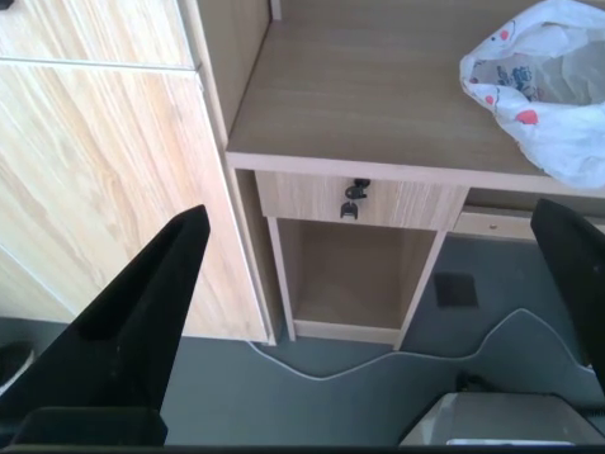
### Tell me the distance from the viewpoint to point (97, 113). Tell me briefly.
In camera coordinates, point (97, 113) has a depth of 511 mm.

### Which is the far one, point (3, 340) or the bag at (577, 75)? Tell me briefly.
Between point (3, 340) and the bag at (577, 75), the object deeper in the scene is point (3, 340).

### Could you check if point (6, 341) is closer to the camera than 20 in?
Nope.

